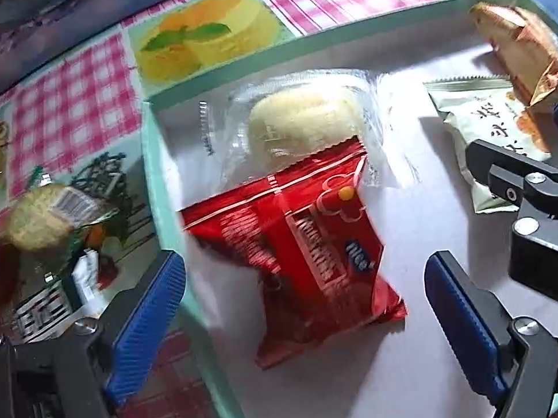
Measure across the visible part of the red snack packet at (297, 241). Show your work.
Real size ≈ 6.4 cm
Edges: (269, 175), (336, 333)
Size in pixels = sqrt((336 - 269)^2 + (333 - 175)^2) = 172 px
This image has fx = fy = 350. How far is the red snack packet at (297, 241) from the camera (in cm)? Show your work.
Depth = focal length * real size / size in pixels = 350 * 6.4 / 172 = 13.0 cm
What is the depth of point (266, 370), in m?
0.140
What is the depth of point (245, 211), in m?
0.126
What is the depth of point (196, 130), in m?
0.204
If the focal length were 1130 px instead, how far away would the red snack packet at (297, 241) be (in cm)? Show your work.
Depth = focal length * real size / size in pixels = 1130 * 6.4 / 172 = 42.0 cm
